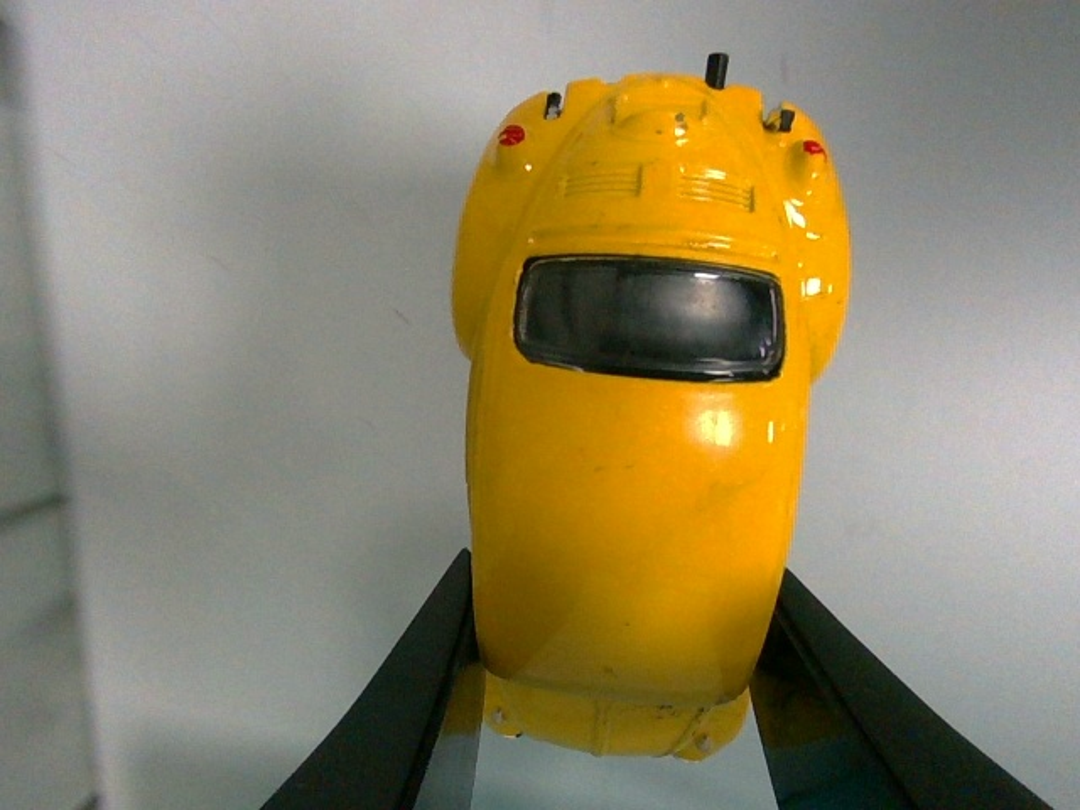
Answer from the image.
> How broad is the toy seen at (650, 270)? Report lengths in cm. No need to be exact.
The toy seen at (650, 270) is roughly 4 cm across.
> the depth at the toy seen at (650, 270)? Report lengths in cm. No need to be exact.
The distance from the camera to the toy seen at (650, 270) is 7 cm.
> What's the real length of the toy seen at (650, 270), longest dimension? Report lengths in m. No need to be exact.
At its longest, the toy seen at (650, 270) measures roughly 0.09 m.
